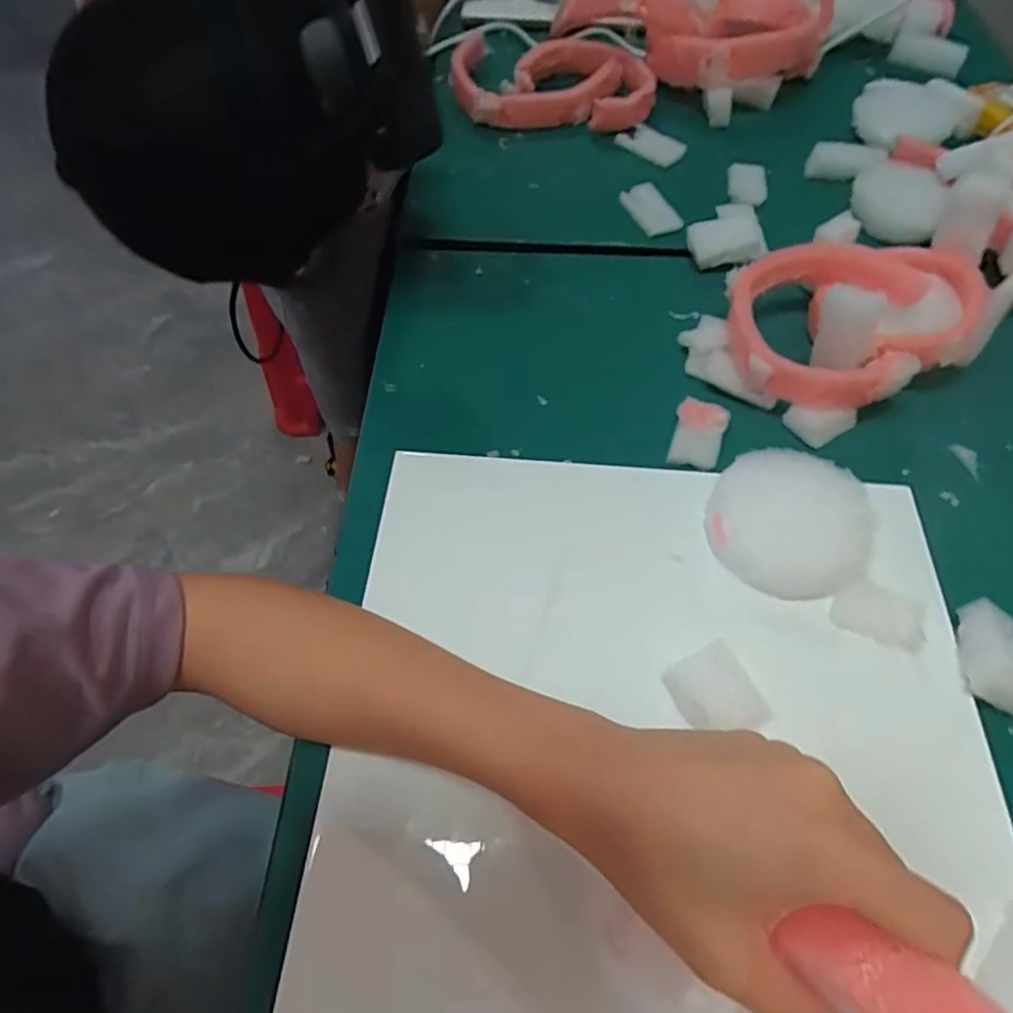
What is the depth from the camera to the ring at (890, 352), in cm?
40.2
